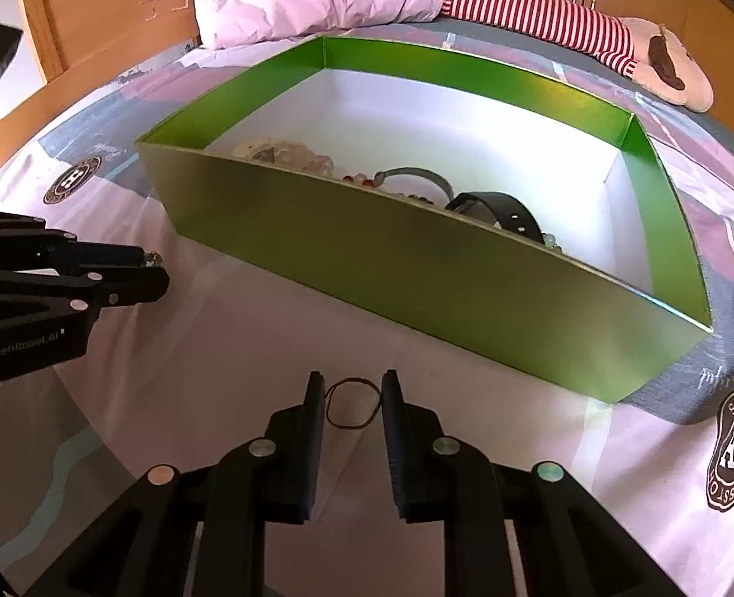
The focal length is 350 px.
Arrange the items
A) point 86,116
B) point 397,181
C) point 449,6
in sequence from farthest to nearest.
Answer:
point 449,6, point 86,116, point 397,181

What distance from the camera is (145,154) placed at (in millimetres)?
141

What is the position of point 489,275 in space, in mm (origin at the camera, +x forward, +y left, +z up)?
(110, -41, 8)

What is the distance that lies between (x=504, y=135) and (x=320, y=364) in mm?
233

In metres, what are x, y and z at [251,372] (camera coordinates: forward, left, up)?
(0.145, 0.051, -0.033)

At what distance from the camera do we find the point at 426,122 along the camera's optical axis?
26.7 cm

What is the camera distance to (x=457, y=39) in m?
0.480

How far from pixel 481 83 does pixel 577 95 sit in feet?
0.256

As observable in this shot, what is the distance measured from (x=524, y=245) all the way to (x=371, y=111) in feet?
0.804

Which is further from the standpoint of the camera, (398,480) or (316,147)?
(316,147)

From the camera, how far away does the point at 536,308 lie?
0.110 meters

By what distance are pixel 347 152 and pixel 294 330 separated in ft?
0.491

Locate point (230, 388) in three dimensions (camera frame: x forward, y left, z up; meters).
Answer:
(0.139, 0.060, -0.040)

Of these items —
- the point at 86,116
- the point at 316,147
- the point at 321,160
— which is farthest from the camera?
the point at 86,116

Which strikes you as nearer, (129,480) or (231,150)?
(129,480)

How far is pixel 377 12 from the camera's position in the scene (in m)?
0.508

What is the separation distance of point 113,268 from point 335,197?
10.4cm

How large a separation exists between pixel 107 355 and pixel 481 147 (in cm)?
29.7

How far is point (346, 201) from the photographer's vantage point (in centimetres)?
11.2

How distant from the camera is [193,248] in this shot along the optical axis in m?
0.186

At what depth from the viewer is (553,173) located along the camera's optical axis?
23.4 cm

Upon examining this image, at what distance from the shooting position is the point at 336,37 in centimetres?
23.4
